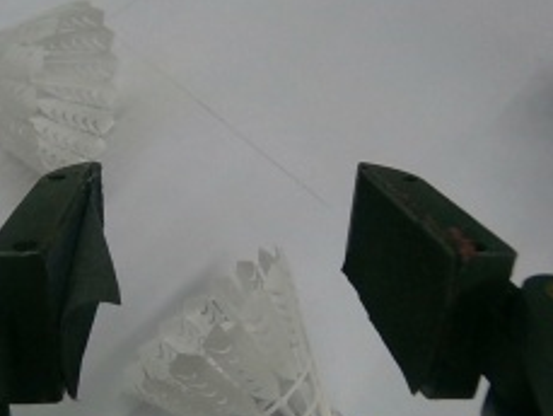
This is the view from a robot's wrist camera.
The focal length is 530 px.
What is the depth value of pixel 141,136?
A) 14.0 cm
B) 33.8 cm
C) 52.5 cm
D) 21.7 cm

D

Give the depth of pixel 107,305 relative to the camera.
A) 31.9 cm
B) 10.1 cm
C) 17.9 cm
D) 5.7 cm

C

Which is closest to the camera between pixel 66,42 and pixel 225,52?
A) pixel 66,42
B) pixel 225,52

A

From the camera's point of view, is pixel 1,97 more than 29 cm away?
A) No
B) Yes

A

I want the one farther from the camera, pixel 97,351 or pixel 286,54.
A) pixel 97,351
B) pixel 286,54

B

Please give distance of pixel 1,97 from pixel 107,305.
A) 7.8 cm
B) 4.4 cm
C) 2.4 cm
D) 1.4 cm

A

